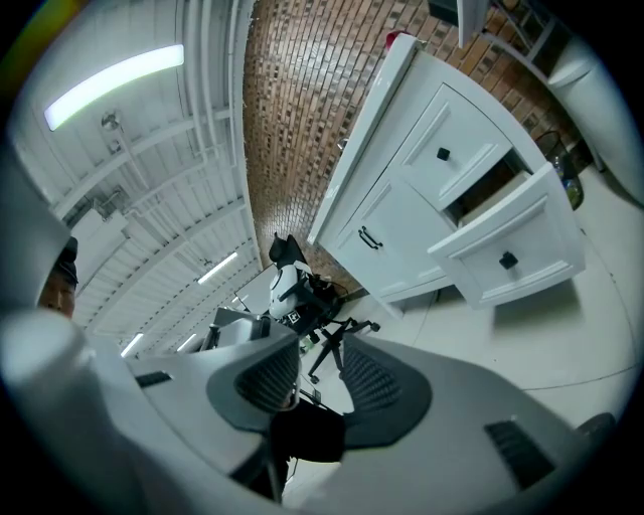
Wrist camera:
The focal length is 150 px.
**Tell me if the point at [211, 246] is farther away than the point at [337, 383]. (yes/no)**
yes

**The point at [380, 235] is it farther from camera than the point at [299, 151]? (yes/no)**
no

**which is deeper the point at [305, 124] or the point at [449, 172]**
point at [305, 124]

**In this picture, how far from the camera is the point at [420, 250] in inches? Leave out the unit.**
20.6

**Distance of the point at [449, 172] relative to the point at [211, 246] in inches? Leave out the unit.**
135.8

